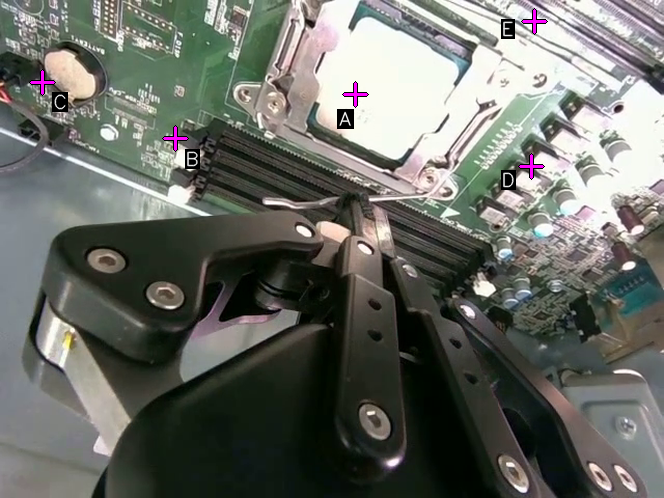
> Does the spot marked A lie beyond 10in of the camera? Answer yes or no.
No.
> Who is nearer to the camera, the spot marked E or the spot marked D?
The spot marked E.
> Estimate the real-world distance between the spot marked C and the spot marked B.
2.3in.
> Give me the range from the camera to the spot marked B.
7.2in.
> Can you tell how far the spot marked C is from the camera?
6.8in.
